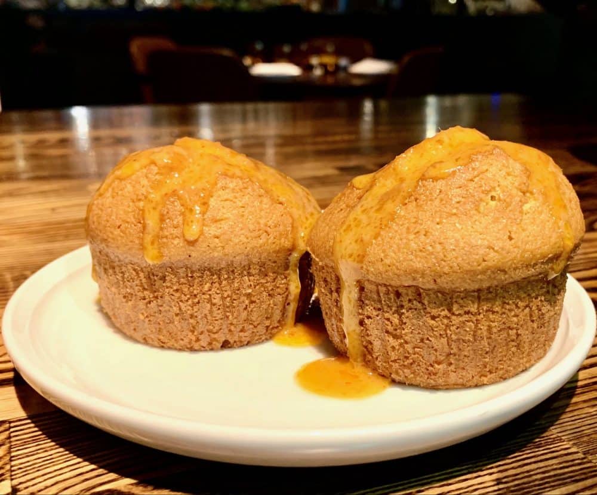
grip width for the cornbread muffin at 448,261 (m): 0.083
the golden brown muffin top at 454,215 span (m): 0.078
